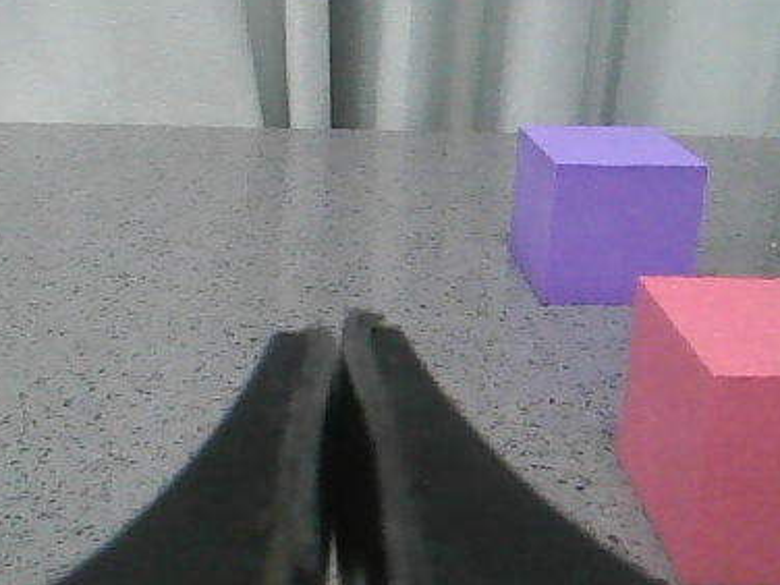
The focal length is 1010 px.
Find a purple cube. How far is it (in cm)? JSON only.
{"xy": [610, 196], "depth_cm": 40.0}
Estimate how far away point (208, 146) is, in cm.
62.1
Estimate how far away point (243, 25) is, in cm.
65.6
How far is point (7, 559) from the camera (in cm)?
25.7
